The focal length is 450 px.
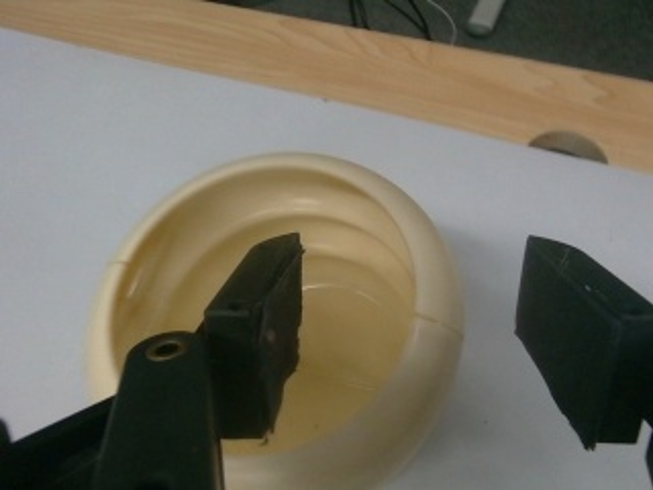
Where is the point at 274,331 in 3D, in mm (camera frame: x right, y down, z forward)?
(-9, 15, 80)

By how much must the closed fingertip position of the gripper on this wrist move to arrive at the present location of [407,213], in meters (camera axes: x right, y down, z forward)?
(0.003, -0.015, 0.009)

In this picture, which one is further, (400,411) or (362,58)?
(362,58)

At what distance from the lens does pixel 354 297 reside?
0.21m

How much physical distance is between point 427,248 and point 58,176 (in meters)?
0.25

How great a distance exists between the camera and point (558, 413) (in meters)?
0.18

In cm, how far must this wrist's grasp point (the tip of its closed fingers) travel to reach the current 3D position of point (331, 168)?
3.9

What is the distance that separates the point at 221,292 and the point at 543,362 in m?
0.06

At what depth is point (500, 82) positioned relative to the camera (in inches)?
11.66

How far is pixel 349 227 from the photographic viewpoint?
0.484 ft

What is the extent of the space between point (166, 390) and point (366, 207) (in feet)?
0.28

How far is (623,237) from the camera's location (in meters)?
0.21

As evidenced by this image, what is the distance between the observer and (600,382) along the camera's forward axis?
0.07 meters

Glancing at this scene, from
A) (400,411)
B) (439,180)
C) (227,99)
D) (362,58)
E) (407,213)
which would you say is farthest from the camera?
(362,58)

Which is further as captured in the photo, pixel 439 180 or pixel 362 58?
pixel 362 58

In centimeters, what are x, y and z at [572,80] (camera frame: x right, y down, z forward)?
(16.9, -11.3, 29.0)

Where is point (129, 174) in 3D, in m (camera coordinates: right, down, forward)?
(-0.115, -0.042, 0.272)

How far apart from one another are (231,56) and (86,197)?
0.499 ft

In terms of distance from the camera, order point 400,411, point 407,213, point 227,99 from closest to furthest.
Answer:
point 400,411
point 407,213
point 227,99

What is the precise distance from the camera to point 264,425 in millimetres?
77

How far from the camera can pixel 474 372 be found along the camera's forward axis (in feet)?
0.62

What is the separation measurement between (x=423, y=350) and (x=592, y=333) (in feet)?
0.14

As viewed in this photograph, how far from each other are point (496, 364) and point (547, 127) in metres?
0.17

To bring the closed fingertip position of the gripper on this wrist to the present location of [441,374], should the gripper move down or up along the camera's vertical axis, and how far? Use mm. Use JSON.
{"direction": "down", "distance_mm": 25}

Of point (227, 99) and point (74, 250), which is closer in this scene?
point (74, 250)

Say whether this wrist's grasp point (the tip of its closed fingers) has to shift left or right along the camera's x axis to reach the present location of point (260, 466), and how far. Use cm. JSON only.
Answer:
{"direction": "left", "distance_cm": 3.1}

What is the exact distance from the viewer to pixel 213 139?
27.7cm
